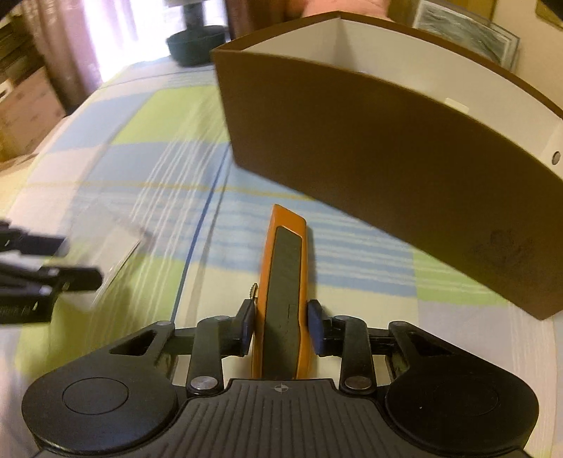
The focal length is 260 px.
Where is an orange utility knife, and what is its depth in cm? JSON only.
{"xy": [282, 350], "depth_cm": 12.1}
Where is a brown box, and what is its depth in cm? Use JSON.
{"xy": [337, 105], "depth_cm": 13.4}
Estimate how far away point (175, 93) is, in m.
0.34
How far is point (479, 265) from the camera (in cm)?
15.8
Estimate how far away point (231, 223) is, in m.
0.21
